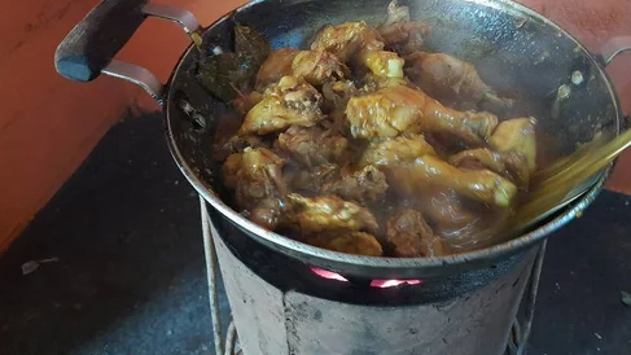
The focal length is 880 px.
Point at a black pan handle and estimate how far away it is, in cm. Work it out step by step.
Pixel: (114, 36)
Edge pixels: (55, 66), (185, 11)
Size in pixels = sqrt((185 - 55)**2 + (66 - 11)**2) = 141 px
Physical size ~ 10.8 cm
Distance = focal length * physical size / size in pixels = 880 * 10.8 / 141 = 67.4 cm
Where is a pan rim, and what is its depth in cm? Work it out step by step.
Pixel: (391, 263)
Edge pixels: (166, 139), (613, 162)
Size in pixels = sqrt((613 - 166)**2 + (162 - 139)**2) = 448 px
Physical size ~ 28.4 cm
Distance = focal length * physical size / size in pixels = 880 * 28.4 / 448 = 55.8 cm
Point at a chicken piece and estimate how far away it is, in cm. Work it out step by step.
Pixel: (434, 171)
Edge pixels: (364, 152), (515, 196)
Size in pixels = sqrt((515 - 364)**2 + (196 - 152)**2) = 157 px
Physical size ~ 11.4 cm
Distance = focal length * physical size / size in pixels = 880 * 11.4 / 157 = 63.9 cm
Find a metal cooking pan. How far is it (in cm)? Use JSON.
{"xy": [454, 29], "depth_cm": 76.9}
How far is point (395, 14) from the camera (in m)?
0.757
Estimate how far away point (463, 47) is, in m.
0.769
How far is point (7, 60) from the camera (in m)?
0.958
